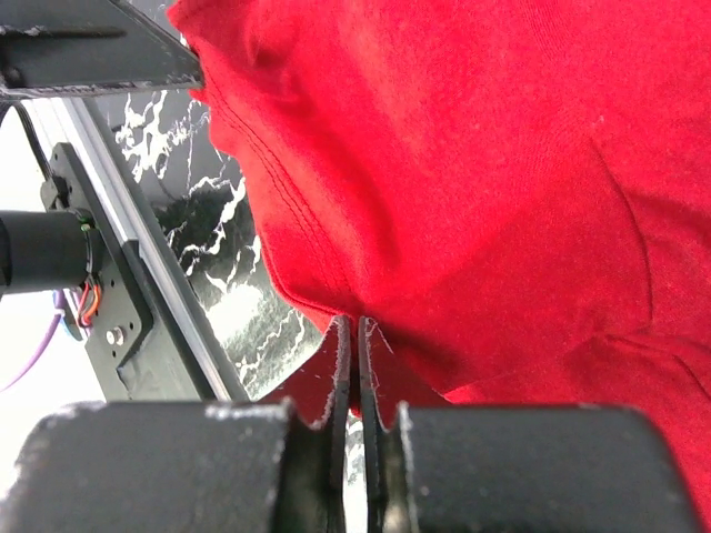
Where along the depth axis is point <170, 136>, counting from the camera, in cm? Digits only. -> 29.3
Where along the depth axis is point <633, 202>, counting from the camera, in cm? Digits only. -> 13.9
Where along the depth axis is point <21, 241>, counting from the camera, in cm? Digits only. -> 30.6
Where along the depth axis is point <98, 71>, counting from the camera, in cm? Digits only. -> 17.6
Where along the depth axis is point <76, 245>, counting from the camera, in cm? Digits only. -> 33.2
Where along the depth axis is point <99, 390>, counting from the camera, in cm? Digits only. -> 37.5
